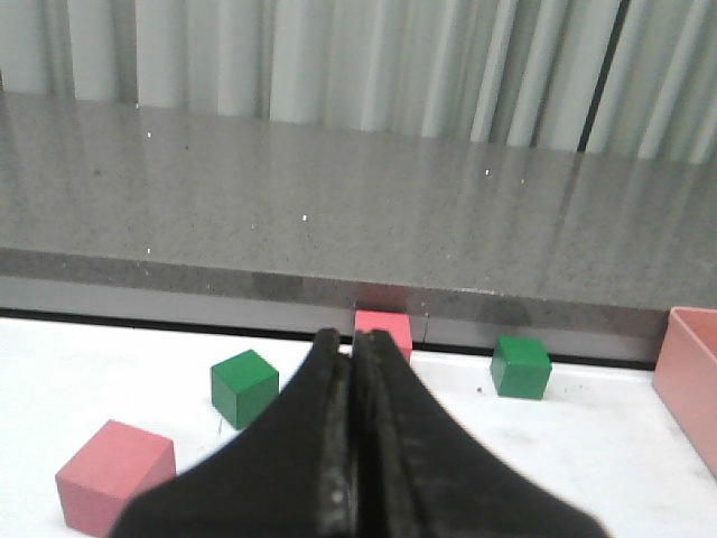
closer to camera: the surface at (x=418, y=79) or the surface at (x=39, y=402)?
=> The surface at (x=39, y=402)
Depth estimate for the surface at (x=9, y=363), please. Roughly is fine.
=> Roughly 23 inches
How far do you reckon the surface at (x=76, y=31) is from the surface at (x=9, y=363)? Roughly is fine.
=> Roughly 30 inches
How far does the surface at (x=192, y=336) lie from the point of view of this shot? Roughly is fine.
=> Roughly 25 inches
